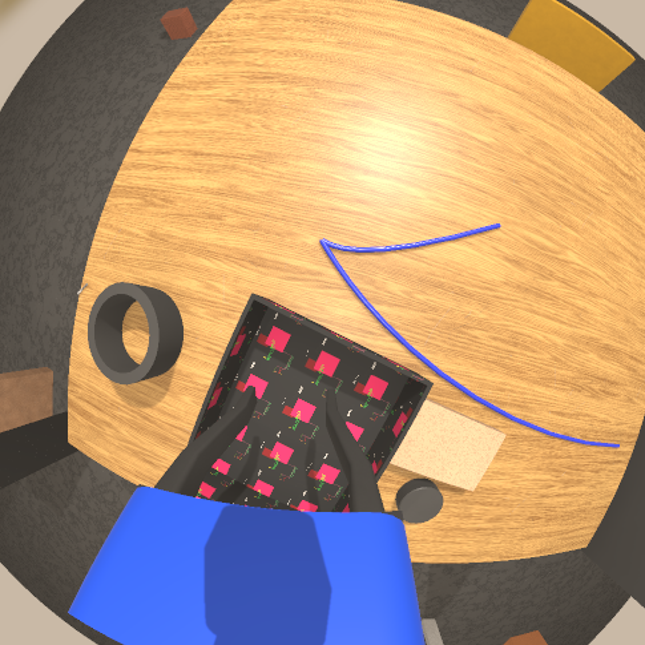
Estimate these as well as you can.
In this image, the depth of the box at pixel column 448, row 446 is roughly 0.257 m.
Between the bin at pixel column 294, row 411 and the spot at column 472, row 611, the nearer to the camera turns out to be the bin at pixel column 294, row 411.
From the lens, the spot at column 390, row 93 is about 0.280 m away.
The distance from the camera to the cylinder at pixel column 419, row 500 comes out to 0.257 m.
Seen from the camera, the spot at column 382, row 196 lies at a depth of 0.281 m.
Looking through the camera, the spot at column 378, row 177 is about 0.281 m away.
